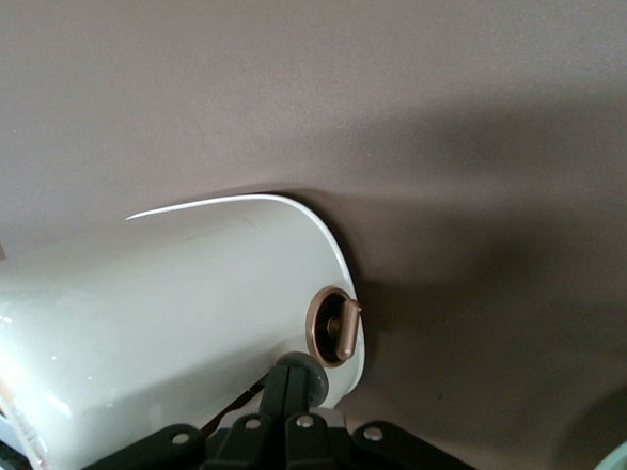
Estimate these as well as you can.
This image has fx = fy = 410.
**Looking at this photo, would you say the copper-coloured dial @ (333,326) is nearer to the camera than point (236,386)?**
nope

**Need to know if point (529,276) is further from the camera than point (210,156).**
nope

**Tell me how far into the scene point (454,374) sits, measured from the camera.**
8.7 in

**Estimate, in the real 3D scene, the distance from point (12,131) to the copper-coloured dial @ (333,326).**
17.1 in

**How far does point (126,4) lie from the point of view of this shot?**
11.2 in

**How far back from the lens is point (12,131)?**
17.3 in

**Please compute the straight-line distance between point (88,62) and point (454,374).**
13.7 in

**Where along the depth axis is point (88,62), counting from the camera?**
12.9 in

